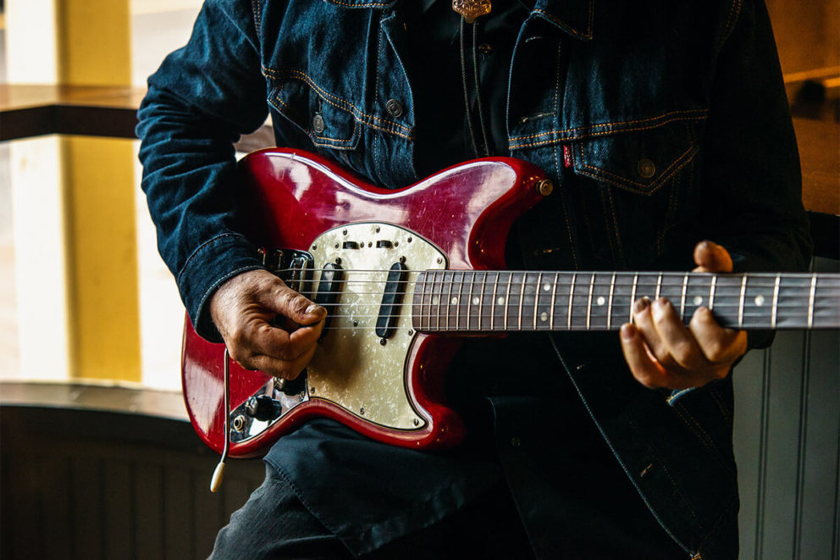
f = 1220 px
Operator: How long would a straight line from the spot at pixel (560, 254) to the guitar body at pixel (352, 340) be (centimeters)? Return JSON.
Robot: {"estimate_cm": 21.5}
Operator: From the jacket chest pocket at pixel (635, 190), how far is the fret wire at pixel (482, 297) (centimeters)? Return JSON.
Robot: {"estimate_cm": 17.8}
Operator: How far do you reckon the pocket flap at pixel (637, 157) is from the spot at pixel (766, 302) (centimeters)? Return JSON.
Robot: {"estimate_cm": 23.5}
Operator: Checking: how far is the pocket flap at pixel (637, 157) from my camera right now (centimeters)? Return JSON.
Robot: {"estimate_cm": 111.9}
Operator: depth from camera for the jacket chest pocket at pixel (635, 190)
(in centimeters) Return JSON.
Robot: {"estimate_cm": 112.1}
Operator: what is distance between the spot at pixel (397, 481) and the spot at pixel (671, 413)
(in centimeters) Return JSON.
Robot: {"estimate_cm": 26.1}
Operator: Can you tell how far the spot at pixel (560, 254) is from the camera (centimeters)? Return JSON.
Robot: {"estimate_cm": 114.6}
